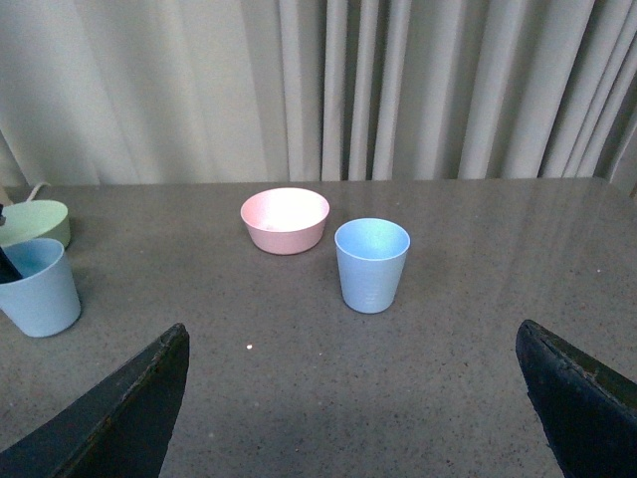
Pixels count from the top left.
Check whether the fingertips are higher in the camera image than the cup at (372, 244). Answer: No.
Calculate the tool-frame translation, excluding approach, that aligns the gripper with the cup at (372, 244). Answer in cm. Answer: It's 5.1cm right and 15.4cm down.
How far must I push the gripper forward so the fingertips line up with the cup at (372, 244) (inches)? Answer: About 12.2in along the axis.
